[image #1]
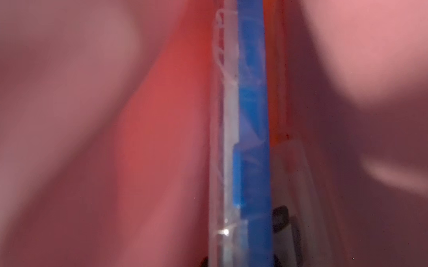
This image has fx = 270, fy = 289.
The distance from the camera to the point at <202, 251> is 11.0 centimetres.
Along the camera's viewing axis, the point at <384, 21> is 5.6 centimetres out.
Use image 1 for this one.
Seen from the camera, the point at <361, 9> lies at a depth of 6.2 centimetres.
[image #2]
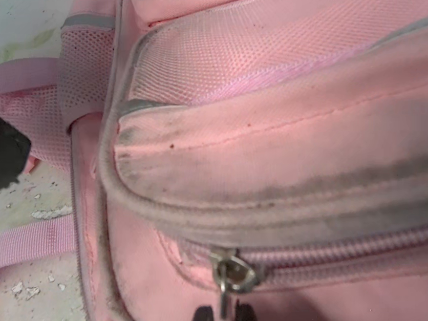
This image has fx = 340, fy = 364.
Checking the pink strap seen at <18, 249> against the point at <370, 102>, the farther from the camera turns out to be the pink strap seen at <18, 249>.
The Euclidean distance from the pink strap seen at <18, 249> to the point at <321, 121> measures 22.0 centimetres.
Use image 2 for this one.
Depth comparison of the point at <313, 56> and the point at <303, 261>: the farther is the point at <313, 56>.
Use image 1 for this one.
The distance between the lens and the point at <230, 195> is 7.4 centimetres.
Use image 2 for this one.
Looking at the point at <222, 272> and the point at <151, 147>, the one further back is the point at <151, 147>.
